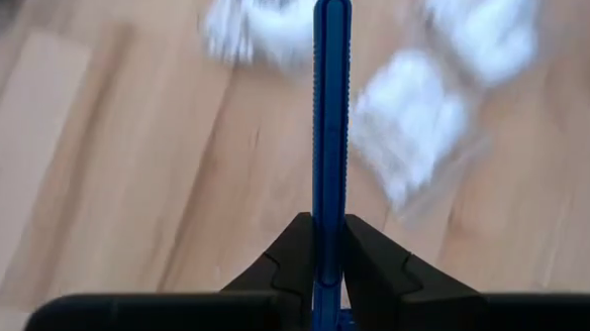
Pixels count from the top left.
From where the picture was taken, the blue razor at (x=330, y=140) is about 0.093 metres away.
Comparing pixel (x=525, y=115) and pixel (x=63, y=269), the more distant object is pixel (x=525, y=115).
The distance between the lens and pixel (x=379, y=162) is 0.221 metres.
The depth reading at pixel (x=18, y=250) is 0.209 metres.
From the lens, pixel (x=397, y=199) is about 0.224 metres away.
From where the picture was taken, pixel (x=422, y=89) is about 0.227 metres away.
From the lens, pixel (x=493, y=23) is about 0.229 metres away.
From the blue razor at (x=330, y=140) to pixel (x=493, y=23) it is 0.209 metres.
